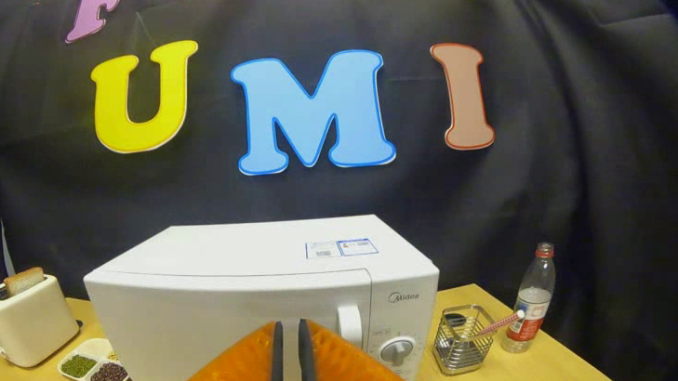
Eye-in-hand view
Q: The spot at (408,335) is less than 0.7 meters from camera, true? Return a boolean.
A: True
Q: The spot at (498,205) is less than 1 meter from camera, true? Return a boolean.
A: True
Q: The spot at (432,287) is less than 0.4 meters from camera, true? Return a boolean.
A: True
Q: The spot at (221,348) is less than 0.36 meters from camera, true? Return a boolean.
A: True
Q: The spot at (495,327) is less than 0.52 meters from camera, true? Return a boolean.
A: True
